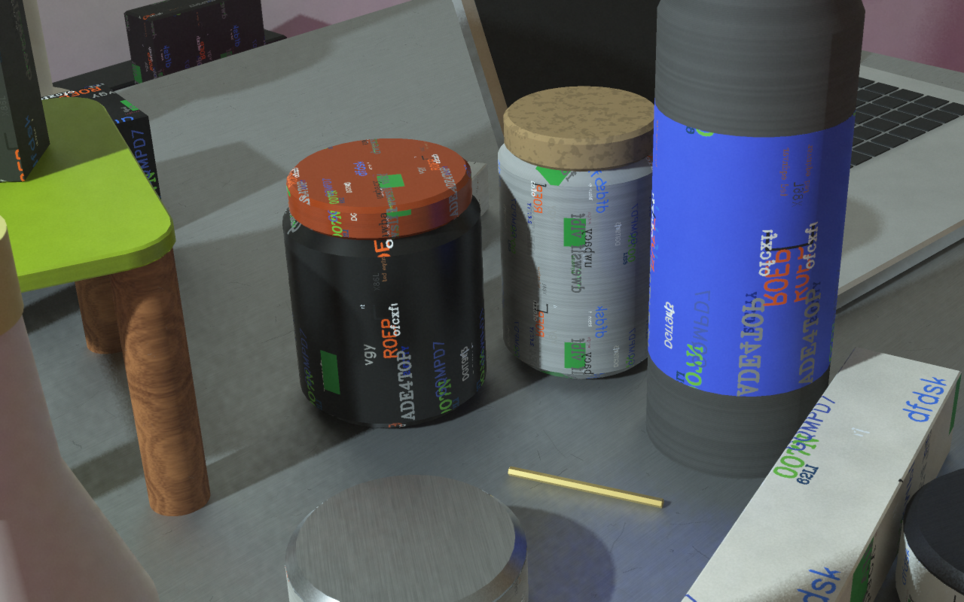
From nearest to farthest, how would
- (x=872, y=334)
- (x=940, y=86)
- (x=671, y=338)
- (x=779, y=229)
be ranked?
(x=779, y=229), (x=671, y=338), (x=872, y=334), (x=940, y=86)

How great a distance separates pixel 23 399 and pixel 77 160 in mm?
329

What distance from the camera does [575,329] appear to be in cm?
62.8

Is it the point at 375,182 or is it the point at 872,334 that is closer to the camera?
the point at 375,182

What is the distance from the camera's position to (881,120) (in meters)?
0.887

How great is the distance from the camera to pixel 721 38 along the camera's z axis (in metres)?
0.490

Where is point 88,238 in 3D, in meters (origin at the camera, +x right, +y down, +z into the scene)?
(-0.144, -0.023, 0.510)

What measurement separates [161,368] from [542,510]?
0.525 feet

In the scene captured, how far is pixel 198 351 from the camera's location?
2.235ft

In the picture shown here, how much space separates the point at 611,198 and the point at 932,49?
2719 mm

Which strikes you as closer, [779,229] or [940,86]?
[779,229]

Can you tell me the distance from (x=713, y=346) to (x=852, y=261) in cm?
20.0

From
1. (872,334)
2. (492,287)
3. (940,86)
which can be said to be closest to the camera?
(872,334)

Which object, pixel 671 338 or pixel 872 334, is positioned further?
pixel 872 334

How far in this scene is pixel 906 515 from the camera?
49.7 cm

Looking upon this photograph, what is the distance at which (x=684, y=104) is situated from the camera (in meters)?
0.512

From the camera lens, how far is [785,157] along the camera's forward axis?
0.506 m

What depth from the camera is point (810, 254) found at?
20.86 inches

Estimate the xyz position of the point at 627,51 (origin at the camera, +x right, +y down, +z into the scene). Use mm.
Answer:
(91, -156, 872)

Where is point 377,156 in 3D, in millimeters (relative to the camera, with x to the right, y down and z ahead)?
(-46, -64, 612)

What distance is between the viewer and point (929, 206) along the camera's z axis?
2.533ft

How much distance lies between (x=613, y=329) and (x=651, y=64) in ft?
1.003

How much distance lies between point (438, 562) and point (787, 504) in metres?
0.124
